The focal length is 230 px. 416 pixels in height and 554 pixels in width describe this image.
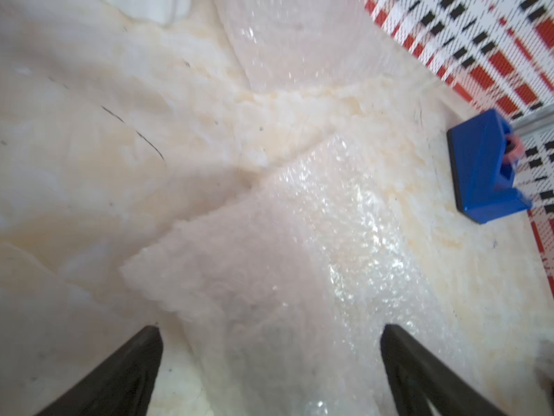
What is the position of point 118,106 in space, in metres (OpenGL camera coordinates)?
(-0.105, 0.063, -0.150)

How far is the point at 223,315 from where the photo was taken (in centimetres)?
15.1

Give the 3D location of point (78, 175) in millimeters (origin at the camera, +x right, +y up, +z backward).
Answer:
(-114, 17, -129)

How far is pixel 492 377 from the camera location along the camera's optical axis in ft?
0.943

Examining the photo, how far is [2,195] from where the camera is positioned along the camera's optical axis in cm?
11.1

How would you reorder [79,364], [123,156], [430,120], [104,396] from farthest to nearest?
[430,120]
[123,156]
[79,364]
[104,396]

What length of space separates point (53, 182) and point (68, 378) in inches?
3.66

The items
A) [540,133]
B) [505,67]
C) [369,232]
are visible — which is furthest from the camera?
[540,133]

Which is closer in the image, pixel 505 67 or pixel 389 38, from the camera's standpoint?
pixel 389 38

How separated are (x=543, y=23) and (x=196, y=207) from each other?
0.661 metres

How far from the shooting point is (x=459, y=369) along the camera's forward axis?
259 millimetres

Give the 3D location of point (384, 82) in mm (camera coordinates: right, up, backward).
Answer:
(158, 173, -347)

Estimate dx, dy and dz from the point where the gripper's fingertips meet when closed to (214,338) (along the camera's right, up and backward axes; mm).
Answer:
(-36, -27, -49)

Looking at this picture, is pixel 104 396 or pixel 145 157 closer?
pixel 104 396

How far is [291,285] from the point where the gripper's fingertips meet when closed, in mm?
86

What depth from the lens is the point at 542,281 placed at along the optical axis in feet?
1.504

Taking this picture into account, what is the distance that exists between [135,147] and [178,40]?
99 mm

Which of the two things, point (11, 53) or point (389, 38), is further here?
point (389, 38)

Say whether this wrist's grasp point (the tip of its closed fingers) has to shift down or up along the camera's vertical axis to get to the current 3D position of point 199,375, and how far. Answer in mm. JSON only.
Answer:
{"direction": "down", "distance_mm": 42}

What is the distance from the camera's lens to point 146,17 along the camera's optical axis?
172 mm

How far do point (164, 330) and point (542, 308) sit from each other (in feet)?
1.991

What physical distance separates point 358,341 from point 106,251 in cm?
19.8

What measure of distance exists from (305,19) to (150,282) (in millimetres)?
317

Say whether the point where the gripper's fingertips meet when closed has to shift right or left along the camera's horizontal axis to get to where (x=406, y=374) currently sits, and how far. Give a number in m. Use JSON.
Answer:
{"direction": "right", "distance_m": 0.047}

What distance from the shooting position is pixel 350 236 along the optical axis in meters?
0.227

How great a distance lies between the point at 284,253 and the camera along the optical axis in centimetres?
18.5

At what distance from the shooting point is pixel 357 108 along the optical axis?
292 millimetres
